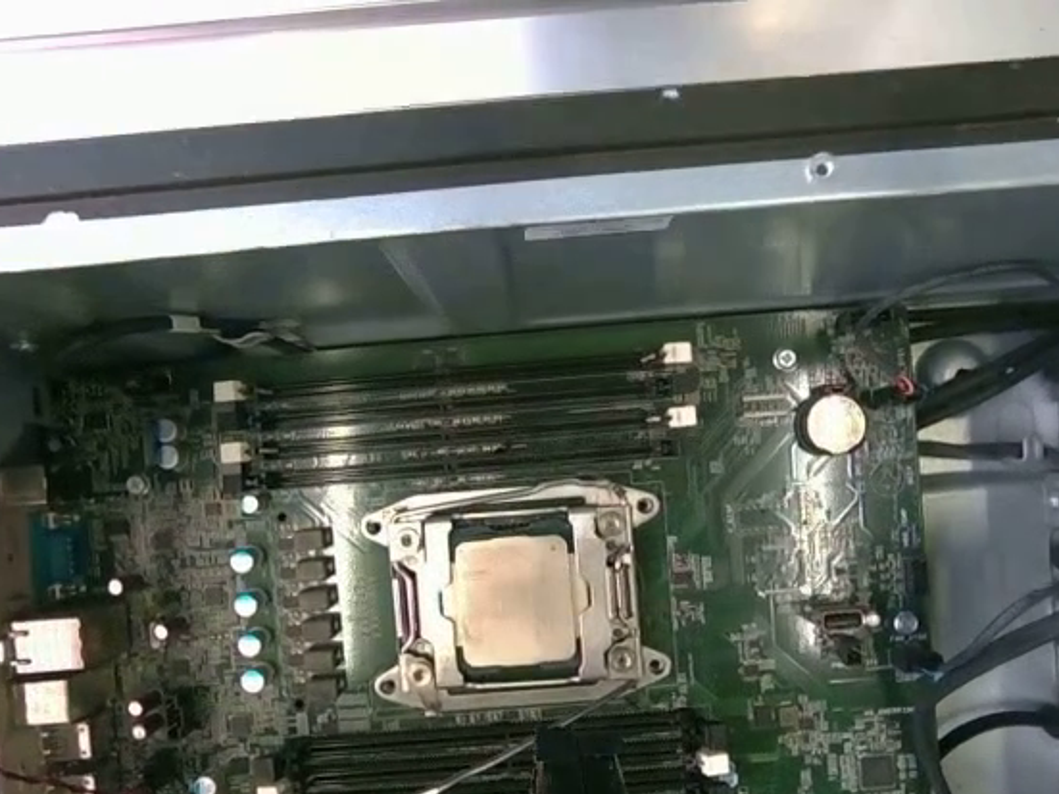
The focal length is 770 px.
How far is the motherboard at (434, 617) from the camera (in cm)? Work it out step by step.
Actual size: about 30.0 cm
Opposite edges: (10, 652), (922, 578)
Size in pixels = sqrt((922 - 10)^2 + (652 - 578)^2) = 915 px
Depth = focal length * actual size / size in pixels = 770 * 30.0 / 915 = 25.2 cm
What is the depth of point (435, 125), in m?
0.11
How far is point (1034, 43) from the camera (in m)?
0.11
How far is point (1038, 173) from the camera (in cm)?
11.4
